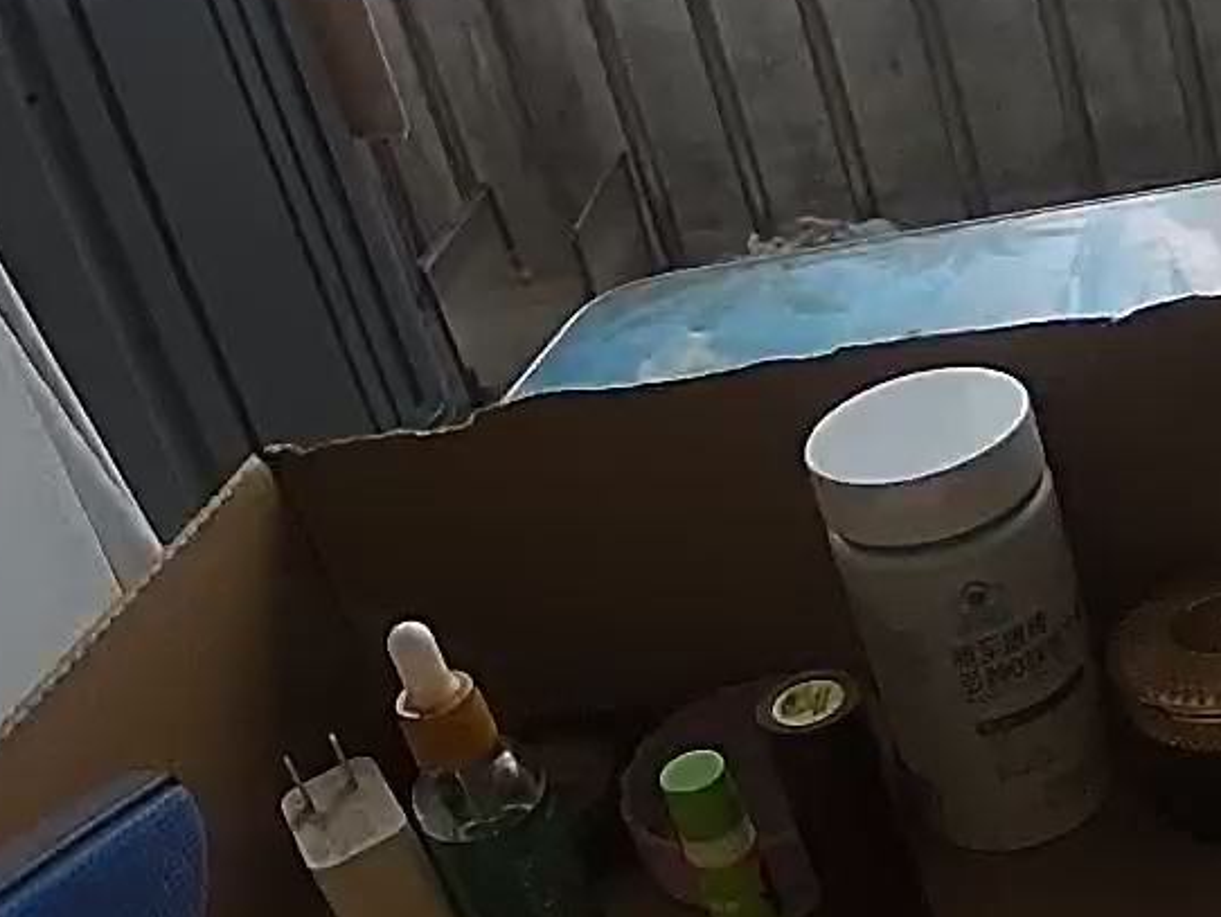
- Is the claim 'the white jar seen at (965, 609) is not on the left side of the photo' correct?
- Yes.
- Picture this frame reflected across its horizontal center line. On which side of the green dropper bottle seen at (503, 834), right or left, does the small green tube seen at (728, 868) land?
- Right.
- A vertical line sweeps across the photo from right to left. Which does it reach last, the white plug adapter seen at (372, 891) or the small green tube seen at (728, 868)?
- The white plug adapter.
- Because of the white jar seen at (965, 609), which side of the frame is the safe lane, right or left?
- Left.
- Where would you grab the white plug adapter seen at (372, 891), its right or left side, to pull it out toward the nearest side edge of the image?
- Left.
